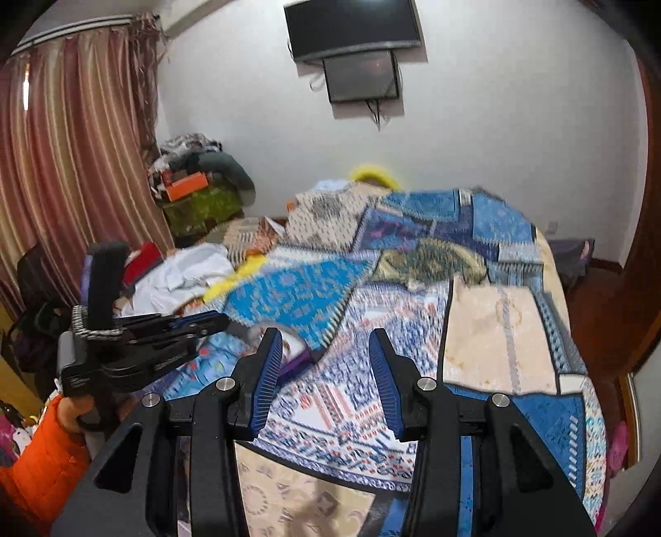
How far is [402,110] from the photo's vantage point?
3.814 ft

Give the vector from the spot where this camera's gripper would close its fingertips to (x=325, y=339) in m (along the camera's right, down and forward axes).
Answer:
(0.004, 0.062, 0.241)

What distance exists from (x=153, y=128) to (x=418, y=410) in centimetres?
247.5

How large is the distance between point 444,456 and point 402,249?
0.53 m

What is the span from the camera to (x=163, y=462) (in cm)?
4.5

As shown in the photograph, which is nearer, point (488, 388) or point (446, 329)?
point (488, 388)

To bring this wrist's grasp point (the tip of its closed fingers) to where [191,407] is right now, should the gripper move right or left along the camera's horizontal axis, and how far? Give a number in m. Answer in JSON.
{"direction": "left", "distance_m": 0.042}

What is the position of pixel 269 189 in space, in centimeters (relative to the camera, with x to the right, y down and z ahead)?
(-38.8, -61.2, 178.1)

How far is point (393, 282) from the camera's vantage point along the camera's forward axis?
42.5 cm

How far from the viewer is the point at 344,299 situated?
1.370ft

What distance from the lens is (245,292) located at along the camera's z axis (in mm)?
459

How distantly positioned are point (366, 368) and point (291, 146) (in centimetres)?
159.3

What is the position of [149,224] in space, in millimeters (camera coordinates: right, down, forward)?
(-1288, -365, 1573)

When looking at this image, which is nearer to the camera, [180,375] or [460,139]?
[180,375]

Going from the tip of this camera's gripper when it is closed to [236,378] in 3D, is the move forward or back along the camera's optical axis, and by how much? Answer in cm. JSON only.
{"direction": "back", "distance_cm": 4.9}

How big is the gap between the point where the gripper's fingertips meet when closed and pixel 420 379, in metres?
0.06

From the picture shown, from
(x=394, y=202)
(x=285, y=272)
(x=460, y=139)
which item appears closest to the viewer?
(x=285, y=272)

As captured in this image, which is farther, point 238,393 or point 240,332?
point 240,332

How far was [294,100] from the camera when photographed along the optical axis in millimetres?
1329

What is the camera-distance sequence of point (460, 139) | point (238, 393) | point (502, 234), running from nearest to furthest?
1. point (238, 393)
2. point (502, 234)
3. point (460, 139)

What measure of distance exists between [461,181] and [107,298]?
1.60 m

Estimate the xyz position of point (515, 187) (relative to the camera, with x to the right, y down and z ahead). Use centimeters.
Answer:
(115.3, -51.1, 113.2)

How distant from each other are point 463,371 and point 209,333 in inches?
10.83

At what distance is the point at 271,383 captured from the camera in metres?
0.09

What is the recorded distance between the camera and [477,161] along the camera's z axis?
1.16 m

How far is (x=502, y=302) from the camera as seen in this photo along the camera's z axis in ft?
1.06

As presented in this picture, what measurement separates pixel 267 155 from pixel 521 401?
182.7 centimetres
